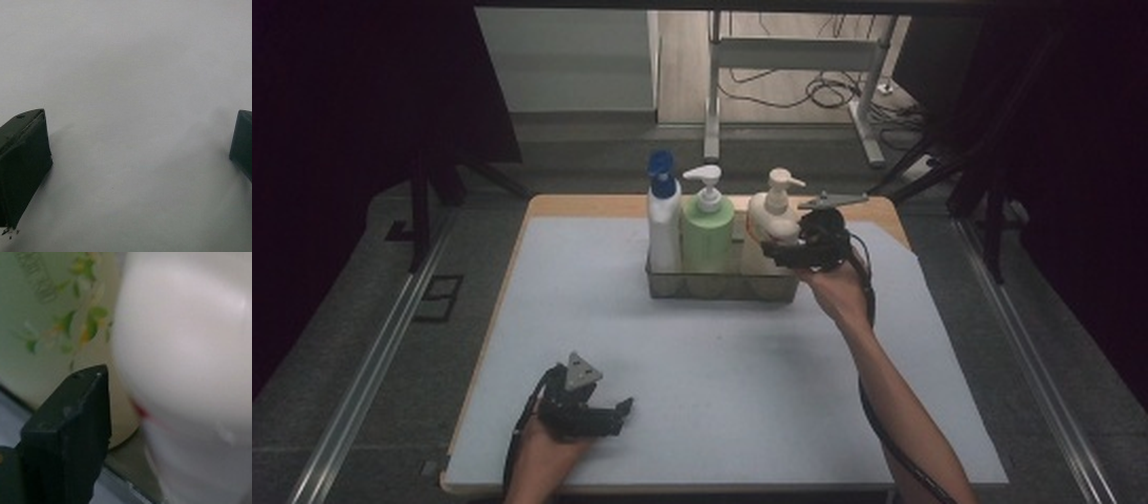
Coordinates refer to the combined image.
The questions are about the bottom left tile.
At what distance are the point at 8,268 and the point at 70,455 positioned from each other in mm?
76

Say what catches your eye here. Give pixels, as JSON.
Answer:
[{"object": "white bottle", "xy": [239, 351]}]

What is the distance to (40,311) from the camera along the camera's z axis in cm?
14.0

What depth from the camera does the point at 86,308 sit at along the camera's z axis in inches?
5.86

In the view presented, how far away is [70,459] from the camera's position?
0.249 ft

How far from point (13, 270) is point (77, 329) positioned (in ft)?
0.12

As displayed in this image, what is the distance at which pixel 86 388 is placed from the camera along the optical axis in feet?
0.29

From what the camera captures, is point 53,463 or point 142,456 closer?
point 53,463

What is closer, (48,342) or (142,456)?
(48,342)

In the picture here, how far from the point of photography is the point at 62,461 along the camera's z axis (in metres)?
0.07

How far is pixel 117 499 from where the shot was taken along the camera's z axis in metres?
0.23

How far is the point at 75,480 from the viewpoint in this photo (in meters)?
0.08

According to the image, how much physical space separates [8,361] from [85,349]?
3.3 centimetres

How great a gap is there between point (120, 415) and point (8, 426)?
0.330 feet

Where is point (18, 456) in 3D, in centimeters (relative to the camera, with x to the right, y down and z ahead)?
(-2.0, 1.5, 7.2)

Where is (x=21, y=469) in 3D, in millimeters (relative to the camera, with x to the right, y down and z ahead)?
(-19, 17, 69)

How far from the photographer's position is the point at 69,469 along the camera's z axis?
0.07 metres

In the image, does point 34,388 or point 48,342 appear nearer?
point 48,342
